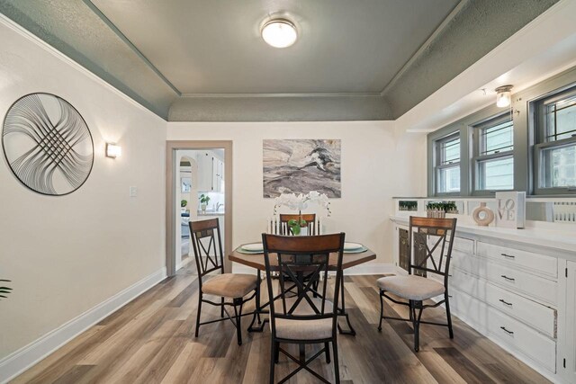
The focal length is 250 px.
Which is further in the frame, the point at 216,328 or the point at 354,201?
the point at 354,201

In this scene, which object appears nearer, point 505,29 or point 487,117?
point 505,29

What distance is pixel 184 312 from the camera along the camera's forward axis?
9.11ft

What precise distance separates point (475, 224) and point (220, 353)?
2738 millimetres

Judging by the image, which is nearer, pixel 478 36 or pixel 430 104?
pixel 478 36

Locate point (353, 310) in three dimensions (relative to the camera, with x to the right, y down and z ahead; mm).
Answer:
(717, 1305, 2797)

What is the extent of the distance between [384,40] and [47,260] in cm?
359

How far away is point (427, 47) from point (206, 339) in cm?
356

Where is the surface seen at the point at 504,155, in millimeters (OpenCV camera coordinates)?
(2303, -393, 2709)

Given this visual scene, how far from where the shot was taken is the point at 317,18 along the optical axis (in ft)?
7.38

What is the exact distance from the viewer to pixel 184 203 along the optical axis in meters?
7.86

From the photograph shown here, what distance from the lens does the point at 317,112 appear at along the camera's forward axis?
4.05m

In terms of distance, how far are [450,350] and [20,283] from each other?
3.27 metres

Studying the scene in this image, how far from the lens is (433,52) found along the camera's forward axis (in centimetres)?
268

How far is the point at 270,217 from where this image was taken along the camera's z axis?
395cm

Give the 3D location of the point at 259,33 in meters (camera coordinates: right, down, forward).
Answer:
(-0.27, -1.52, 2.45)

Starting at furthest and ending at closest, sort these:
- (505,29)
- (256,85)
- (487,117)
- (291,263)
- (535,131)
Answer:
(256,85), (487,117), (535,131), (505,29), (291,263)

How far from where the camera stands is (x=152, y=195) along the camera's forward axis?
3611 millimetres

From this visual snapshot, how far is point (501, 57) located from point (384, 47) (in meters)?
1.04

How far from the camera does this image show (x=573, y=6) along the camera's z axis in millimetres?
1569

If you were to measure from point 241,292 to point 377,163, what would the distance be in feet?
9.74

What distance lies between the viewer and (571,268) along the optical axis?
1.58 m

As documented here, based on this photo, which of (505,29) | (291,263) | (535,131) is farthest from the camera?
(535,131)
